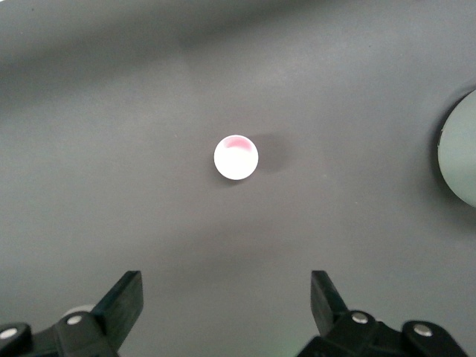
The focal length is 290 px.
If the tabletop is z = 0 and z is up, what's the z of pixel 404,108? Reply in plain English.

Pixel 404,108 is 0.0 centimetres above the tabletop.

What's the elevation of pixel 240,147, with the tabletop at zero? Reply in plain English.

Relative to the tabletop, the height of pixel 240,147 is 3.5 centimetres.

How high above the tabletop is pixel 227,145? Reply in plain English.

Measured up from the tabletop, pixel 227,145 is at 3.6 centimetres.

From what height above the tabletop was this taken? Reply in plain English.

The camera is 57.7 centimetres above the tabletop.

